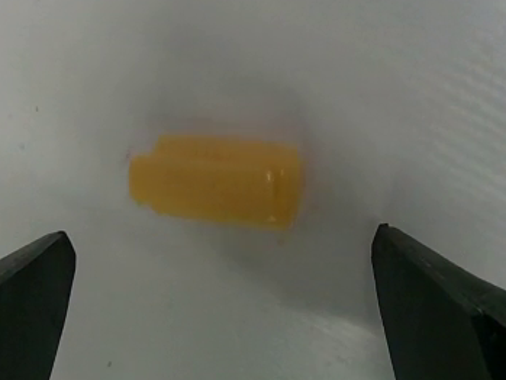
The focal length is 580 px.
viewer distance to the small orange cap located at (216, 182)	5.9 inches
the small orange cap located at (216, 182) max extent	1.9 inches
